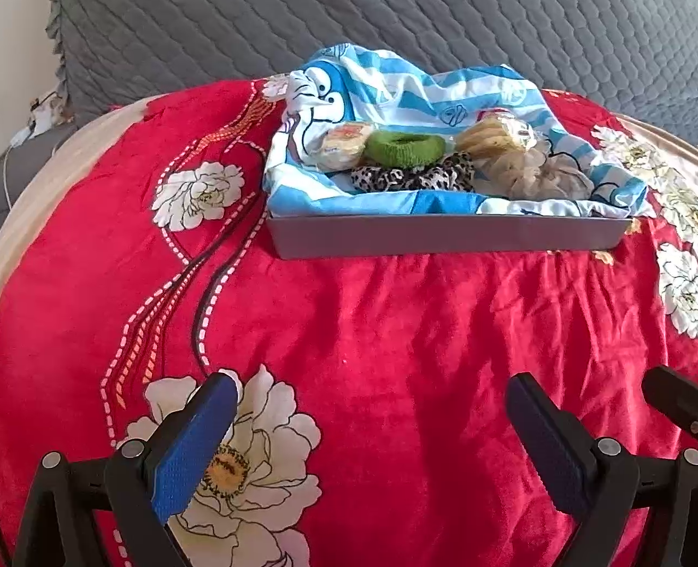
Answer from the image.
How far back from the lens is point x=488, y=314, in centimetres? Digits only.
20.2
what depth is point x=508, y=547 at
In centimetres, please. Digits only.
11.3
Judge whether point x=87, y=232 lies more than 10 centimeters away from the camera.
Yes
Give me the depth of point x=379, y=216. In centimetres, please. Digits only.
21.2
